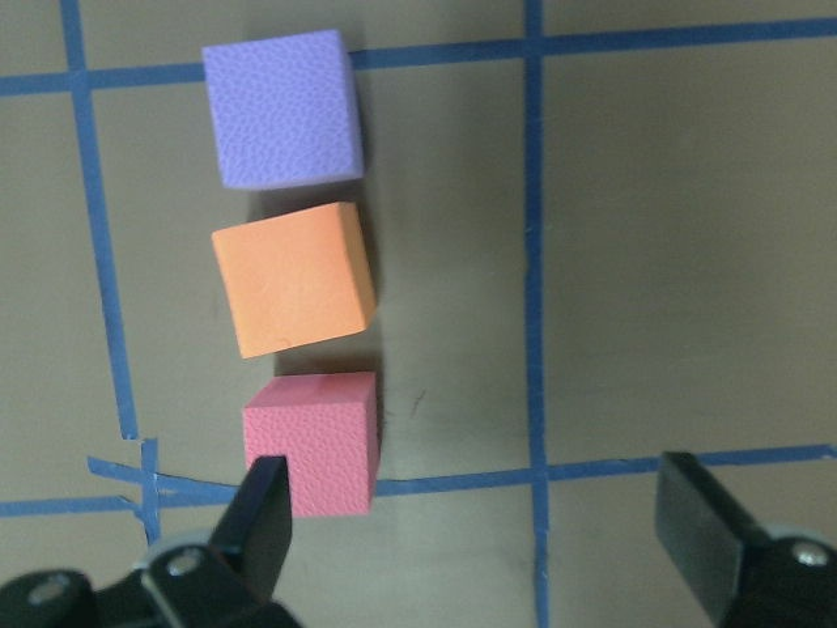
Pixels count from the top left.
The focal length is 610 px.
**Question:** Forward gap along the gripper's axis between gripper tips and the purple block? Measure in mm. Use a full sentence.
**Answer:** Along the gripper's pointing direction, the purple block lies ahead of the fingertips by 124 millimeters.

**Question:** Side offset from my fingertips to the purple block? Measure in mm. Use a full sentence.
**Answer:** The off-center distance of the purple block from the gripper centerline is 77 millimeters to the left.

